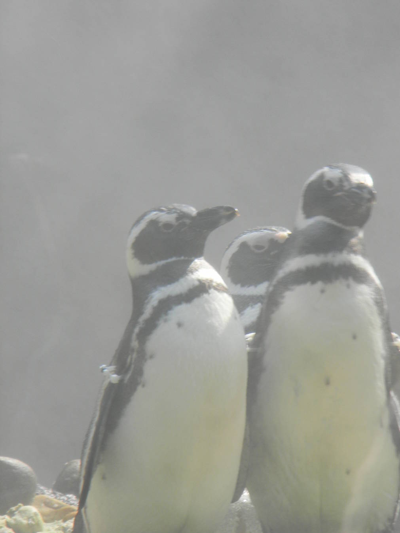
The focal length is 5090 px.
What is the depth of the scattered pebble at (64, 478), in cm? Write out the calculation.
Edges: (76, 459), (76, 497)
Physical span: about 5.8 cm
Span in the image = 497 - 459 = 38 px
Distance from the camera = focal length * physical span / span in the image = 5090 * 5.8 / 38 = 776.9 cm
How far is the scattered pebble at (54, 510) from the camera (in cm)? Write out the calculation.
Edges: (32, 500), (74, 517)
Physical span: about 6.7 cm
Span in the image = sqrt((74 - 32)^2 + (517 - 500)^2) = 45 px
Distance from the camera = focal length * physical span / span in the image = 5090 * 6.7 / 45 = 757.8 cm
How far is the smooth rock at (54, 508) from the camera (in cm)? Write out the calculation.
Edges: (32, 500), (74, 516)
Physical span: about 6.8 cm
Span in the image = sqrt((74 - 32)^2 + (516 - 500)^2) = 45 px
Distance from the camera = focal length * physical span / span in the image = 5090 * 6.8 / 45 = 769.2 cm
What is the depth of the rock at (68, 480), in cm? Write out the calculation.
Edges: (76, 459), (76, 497)
Physical span: about 5.9 cm
Span in the image = 497 - 459 = 38 px
Distance from the camera = focal length * physical span / span in the image = 5090 * 5.9 / 38 = 790.3 cm
